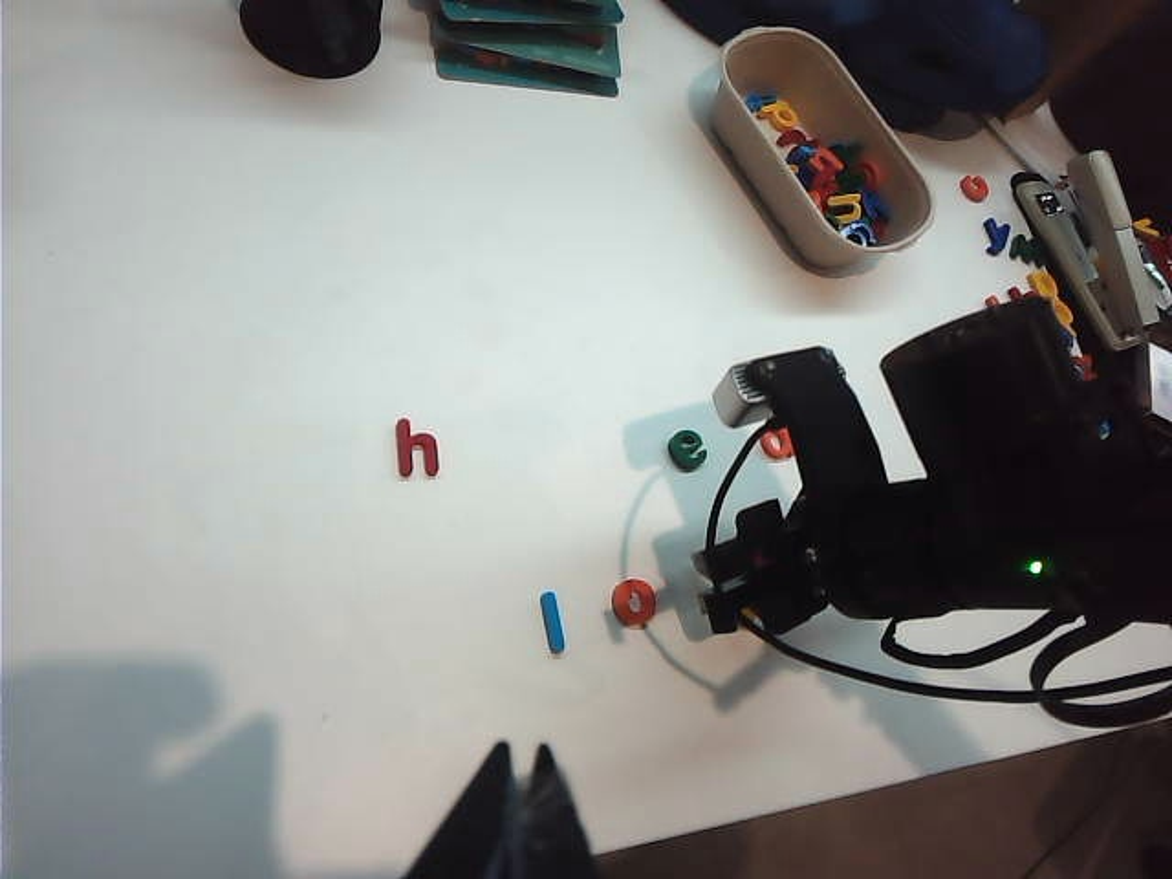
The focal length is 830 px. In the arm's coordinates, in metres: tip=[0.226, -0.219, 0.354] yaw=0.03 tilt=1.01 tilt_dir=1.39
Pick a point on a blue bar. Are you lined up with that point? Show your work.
Blue bar: at (555, 636)
Where the gripper would land if lowered vertically: (342, 838)
Offset right in the picture ≈ 0.092 m
Offset up in the picture ≈ 0.097 m
Picture right, in the arm's axes = (cos(yaw), sin(yaw)) = (cos(0.03), sin(0.03)) = (1.000, 0.030)
Picture up, in the arm's axes = (-sin(yaw), cos(yaw)) = (-0.030, 1.000)
Move = offset right × picture right + offset up × picture up = 0.092 × (1.000, 0.030) + 0.097 × (-0.030, 1.000) = (0.089, 0.100) m
Target = tip + move = (0.226, -0.219) + (0.089, 0.100) = (0.315, -0.119) m
Distance to move = √(0.089² + 0.100²) = 0.134 m
Lined up (within 0.02 m)? 0.134 ≥ 0.02, so no
